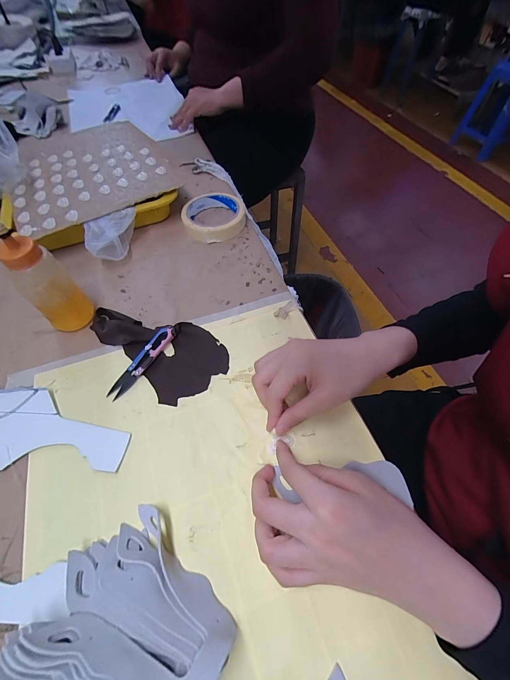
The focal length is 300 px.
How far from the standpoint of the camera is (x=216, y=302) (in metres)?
0.38

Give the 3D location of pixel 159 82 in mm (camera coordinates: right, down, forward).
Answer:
(-285, -766, 880)

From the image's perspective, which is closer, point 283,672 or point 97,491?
point 283,672

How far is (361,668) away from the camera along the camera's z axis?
7.96 inches

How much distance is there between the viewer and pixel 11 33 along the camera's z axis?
0.99m

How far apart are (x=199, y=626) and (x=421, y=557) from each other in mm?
157

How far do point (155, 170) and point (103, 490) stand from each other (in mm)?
457

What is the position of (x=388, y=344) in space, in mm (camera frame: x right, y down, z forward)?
(131, 4, 290)

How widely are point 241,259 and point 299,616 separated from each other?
1.254 ft

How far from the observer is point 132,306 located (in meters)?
0.38

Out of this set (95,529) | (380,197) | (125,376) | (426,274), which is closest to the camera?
(95,529)

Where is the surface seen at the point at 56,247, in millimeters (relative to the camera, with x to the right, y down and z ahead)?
(-287, -134, 427)

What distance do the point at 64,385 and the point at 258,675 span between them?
302mm

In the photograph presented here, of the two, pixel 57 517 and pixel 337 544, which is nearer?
pixel 337 544

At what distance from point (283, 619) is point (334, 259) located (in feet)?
4.66

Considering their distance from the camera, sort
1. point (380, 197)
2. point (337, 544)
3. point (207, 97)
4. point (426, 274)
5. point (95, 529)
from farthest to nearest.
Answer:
1. point (380, 197)
2. point (426, 274)
3. point (207, 97)
4. point (95, 529)
5. point (337, 544)

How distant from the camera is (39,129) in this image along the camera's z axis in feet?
2.40

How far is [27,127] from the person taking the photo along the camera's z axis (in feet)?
2.40

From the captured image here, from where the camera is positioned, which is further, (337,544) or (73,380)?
(73,380)

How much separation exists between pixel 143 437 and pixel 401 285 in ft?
4.44

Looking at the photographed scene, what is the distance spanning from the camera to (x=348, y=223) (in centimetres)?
164.5

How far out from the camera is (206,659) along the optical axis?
188mm

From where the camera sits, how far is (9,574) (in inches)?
9.20
